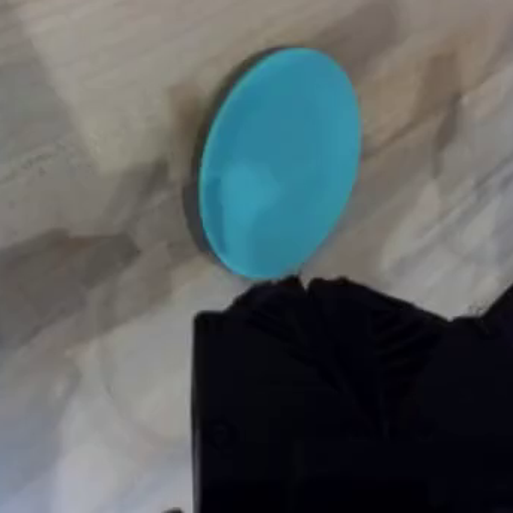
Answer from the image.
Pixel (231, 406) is 127 millimeters above the tabletop.
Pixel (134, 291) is 0 millimeters above the tabletop.
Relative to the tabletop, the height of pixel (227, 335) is 109 millimeters.
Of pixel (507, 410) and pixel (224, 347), pixel (507, 410) is higher.
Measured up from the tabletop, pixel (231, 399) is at 125 millimeters.
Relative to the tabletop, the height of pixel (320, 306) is 112 millimeters.
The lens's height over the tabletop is 190 millimeters.
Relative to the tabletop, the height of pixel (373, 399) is 142 millimeters.
